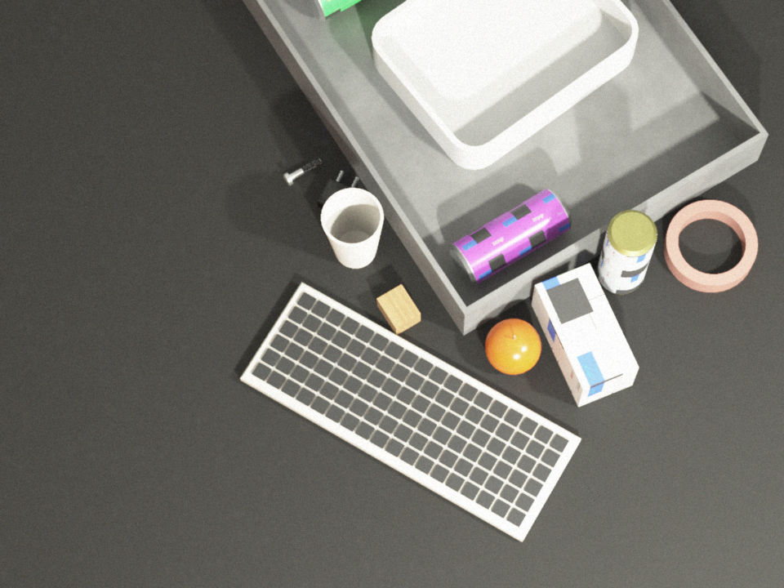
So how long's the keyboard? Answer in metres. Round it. 0.4 m
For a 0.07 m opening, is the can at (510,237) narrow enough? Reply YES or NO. YES
